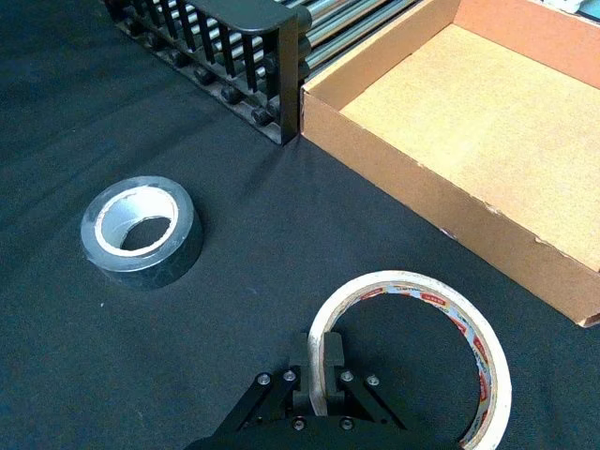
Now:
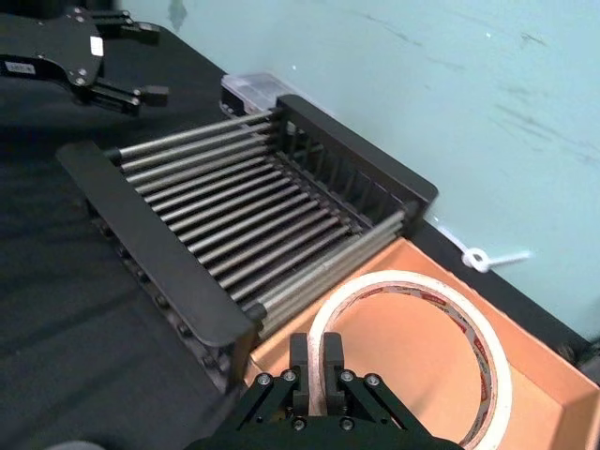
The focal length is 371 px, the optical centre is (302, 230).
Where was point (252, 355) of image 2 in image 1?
[304, 87]
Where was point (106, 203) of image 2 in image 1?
out of view
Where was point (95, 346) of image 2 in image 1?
[145, 122]
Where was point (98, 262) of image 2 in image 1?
[132, 59]
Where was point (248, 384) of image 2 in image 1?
[306, 134]
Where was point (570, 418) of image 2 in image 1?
out of view
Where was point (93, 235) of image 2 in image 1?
[121, 38]
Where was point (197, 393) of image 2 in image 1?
[253, 147]
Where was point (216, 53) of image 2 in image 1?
out of view
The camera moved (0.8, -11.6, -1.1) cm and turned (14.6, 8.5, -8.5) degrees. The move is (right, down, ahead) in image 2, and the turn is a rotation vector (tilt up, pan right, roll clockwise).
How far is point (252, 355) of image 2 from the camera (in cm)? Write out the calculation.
Same point in image 1: (304, 87)
Lens distortion: small
Without the rotation = (304, 87) rotated by (-14.6, -8.5, 8.5) degrees = (263, 185)
Disparity in y = 185 − 355 = -170 px
Pixels from centre = 185 − 230 = -45 px
Depth = (focal length × move down − pixels from centre × move ahead) ÷ disparity = (371 × (-11.6) − (-45) × (-1.1)) ÷ (-170) = (-4303.6 − 49.5) ÷ (-170) = -4353.1 ÷ (-170) = 25.6 cm
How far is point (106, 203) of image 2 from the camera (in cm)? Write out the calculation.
Same point in image 1: out of view, so can't triangulate
Depth ≈ 25.9 cm
